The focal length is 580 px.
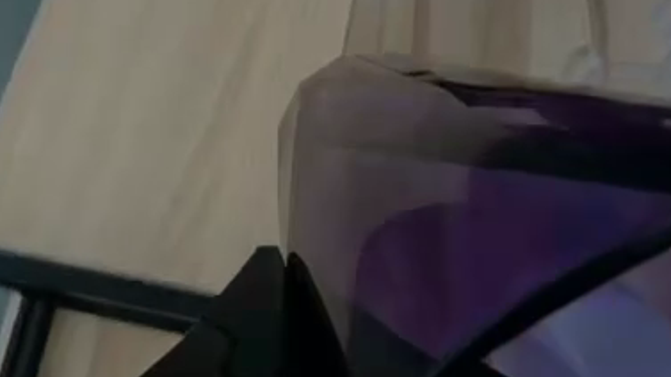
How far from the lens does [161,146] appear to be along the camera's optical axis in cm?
29.8

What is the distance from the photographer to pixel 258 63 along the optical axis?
31.3cm

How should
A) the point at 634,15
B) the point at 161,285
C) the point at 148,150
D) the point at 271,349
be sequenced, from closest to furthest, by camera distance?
1. the point at 271,349
2. the point at 161,285
3. the point at 148,150
4. the point at 634,15

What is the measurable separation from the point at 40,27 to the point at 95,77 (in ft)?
0.187

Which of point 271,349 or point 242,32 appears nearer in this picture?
point 271,349

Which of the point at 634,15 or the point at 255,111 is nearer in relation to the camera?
the point at 255,111

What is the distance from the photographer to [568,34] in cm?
47.5

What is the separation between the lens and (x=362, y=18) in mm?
490

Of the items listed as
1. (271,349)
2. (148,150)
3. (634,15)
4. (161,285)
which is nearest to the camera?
(271,349)

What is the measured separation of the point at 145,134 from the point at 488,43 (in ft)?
0.967

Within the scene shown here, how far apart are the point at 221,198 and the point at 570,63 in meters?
0.311

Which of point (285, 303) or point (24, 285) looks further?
point (24, 285)

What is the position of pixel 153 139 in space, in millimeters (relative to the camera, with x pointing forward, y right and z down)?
(299, -98, -26)

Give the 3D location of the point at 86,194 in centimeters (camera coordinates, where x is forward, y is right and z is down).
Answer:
(28.9, -13.2, 0.3)

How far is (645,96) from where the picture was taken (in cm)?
45.3

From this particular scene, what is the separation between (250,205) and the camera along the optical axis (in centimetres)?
28.4

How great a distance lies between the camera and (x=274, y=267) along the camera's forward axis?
3.69 inches

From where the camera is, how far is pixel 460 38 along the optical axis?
1.568 feet

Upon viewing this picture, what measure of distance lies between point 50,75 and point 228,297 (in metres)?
0.293

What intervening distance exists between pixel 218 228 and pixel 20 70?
0.536 ft

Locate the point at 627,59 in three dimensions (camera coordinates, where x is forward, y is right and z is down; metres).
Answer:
(0.465, 0.215, -0.097)

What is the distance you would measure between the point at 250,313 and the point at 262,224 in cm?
20.6

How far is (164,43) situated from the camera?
32.1cm
